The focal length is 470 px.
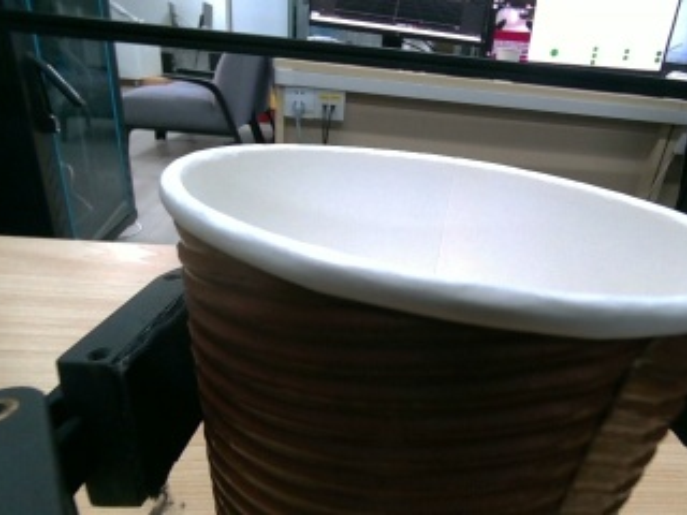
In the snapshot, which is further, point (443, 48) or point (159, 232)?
point (159, 232)

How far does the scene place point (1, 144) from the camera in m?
1.22

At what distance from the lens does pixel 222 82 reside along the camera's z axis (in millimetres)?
3152

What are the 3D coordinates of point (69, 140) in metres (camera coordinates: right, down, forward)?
(-0.844, -0.364, 1.522)

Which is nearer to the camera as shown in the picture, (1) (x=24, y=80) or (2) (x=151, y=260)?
(2) (x=151, y=260)

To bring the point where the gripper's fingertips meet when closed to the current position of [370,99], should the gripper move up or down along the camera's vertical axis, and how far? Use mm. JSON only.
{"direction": "up", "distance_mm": 460}

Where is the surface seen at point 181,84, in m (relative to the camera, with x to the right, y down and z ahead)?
(-1.063, -1.146, 3.188)

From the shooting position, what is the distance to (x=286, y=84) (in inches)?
51.73

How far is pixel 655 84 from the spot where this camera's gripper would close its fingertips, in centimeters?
114.2

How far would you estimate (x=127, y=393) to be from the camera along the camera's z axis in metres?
0.07

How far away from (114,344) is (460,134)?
141.7 cm

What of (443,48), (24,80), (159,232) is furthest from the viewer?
(159,232)

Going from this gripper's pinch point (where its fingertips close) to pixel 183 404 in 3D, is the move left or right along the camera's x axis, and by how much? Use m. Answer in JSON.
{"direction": "left", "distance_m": 0.045}

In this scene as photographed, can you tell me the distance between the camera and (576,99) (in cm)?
129.6

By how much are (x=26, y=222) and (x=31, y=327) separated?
1253mm

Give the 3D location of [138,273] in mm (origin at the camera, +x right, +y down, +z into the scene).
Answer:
(-137, 11, 327)

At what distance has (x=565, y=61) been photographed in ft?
5.25

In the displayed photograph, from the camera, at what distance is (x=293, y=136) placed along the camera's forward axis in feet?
4.53

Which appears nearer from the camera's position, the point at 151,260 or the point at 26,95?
the point at 151,260

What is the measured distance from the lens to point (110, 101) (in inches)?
71.14

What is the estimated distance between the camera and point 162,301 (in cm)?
7.9

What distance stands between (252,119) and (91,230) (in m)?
1.89

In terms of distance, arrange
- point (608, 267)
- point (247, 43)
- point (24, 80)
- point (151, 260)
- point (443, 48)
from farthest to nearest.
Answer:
point (443, 48) → point (24, 80) → point (247, 43) → point (151, 260) → point (608, 267)

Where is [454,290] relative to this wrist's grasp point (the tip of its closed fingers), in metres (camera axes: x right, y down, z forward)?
(-0.009, -0.003, -0.068)

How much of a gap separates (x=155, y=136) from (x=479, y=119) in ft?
9.83

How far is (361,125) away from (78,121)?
36.45 inches

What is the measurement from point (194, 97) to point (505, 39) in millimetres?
2133
